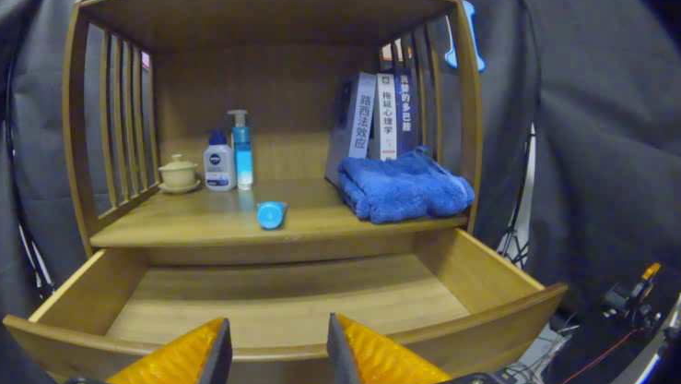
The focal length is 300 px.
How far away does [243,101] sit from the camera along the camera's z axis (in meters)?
0.627

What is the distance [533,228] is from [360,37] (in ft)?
3.364

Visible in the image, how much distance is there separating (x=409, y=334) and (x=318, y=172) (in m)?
0.565

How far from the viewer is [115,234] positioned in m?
0.306

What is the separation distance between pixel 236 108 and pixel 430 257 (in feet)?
1.741

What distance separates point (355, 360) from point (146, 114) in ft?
2.165

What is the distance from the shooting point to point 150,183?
1.776 ft

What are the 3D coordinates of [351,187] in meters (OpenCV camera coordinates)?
(0.017, -0.007, 0.440)

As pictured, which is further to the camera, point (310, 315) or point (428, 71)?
point (428, 71)

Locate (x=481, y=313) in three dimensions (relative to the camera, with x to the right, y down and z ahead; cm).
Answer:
(12.2, 11.0, 21.1)

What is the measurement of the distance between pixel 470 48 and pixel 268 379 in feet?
1.661

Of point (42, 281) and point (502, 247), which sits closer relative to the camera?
point (42, 281)

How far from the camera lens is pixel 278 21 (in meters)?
0.475

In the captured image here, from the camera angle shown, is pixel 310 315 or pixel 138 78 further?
pixel 138 78

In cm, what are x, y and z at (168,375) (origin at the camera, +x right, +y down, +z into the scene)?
(-5.3, 7.0, 7.0)

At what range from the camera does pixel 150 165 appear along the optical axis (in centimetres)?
55.4

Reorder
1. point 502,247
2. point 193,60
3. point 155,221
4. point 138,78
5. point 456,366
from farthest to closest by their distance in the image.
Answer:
1. point 502,247
2. point 193,60
3. point 138,78
4. point 155,221
5. point 456,366

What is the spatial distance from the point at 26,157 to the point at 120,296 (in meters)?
0.526

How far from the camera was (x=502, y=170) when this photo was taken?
3.081 feet

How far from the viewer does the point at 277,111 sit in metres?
0.655

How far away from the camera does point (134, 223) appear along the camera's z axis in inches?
13.93

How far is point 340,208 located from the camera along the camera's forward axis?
1.520ft

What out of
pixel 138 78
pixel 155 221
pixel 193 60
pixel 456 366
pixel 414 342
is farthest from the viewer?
pixel 193 60
